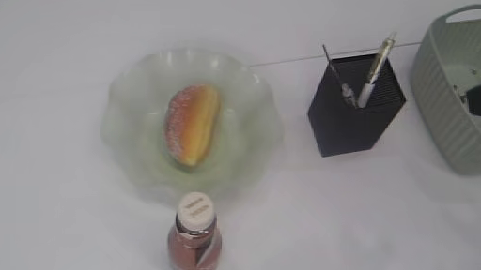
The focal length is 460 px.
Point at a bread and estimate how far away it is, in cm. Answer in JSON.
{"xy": [193, 107], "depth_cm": 55.6}
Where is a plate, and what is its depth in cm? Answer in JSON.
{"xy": [248, 132], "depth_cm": 60.0}
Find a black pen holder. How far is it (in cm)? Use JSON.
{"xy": [344, 127], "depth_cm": 54.7}
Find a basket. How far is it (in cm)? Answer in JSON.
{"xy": [460, 55], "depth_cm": 67.8}
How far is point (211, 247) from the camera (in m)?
0.45
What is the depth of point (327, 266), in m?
0.55
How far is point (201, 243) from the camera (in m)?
0.43
